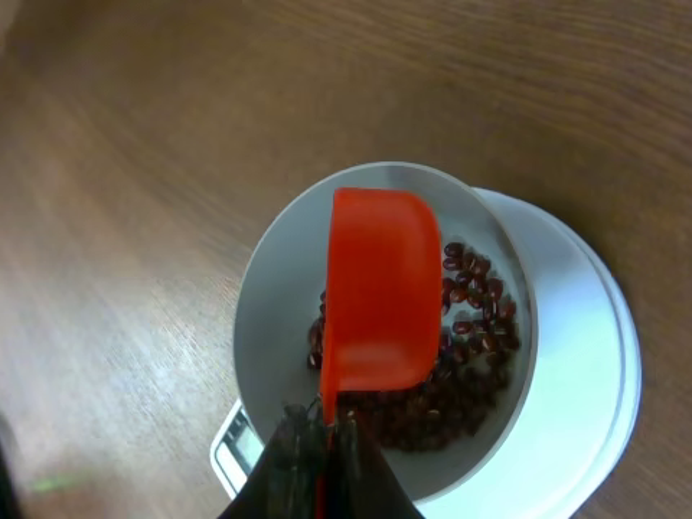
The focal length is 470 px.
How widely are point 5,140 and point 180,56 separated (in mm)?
358

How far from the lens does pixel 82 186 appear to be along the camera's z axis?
1.522 ft

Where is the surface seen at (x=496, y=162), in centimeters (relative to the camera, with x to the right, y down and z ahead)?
(7.7, -5.0, 24.2)

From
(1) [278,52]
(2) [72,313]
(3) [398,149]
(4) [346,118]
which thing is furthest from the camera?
(2) [72,313]

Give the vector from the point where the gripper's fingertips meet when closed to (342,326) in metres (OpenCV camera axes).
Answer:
(0.003, -0.020, 0.008)

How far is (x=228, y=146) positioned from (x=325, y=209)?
193mm

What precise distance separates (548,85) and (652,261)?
99 millimetres

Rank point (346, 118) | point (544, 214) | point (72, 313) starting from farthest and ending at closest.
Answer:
point (72, 313)
point (346, 118)
point (544, 214)

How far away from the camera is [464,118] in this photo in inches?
10.10

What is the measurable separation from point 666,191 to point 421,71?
14.5 cm

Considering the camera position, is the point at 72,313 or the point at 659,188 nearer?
the point at 659,188

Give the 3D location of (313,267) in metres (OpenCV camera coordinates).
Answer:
(-0.015, 0.004, 0.212)

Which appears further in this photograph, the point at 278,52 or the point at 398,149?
the point at 278,52

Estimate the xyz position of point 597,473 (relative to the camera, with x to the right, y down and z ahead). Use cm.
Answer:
(9.1, 7.8, 17.1)

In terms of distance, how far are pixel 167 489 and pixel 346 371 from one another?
0.906ft

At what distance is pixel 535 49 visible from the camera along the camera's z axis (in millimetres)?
244

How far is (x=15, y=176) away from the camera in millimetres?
559

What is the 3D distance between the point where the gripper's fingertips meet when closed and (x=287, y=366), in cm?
10.9

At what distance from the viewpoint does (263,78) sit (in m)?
0.352

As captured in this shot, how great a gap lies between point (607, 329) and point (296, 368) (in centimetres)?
12.1

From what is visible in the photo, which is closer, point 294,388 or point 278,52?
point 294,388

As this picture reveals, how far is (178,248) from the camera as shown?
1.190ft

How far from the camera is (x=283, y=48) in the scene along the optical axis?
0.348m

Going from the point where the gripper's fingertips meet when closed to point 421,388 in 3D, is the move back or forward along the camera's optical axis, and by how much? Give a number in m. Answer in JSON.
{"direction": "forward", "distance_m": 0.094}

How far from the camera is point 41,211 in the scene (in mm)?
504

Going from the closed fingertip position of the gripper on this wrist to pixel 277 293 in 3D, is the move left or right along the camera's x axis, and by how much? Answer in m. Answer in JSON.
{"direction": "left", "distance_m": 0.027}

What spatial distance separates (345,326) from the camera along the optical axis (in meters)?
0.103
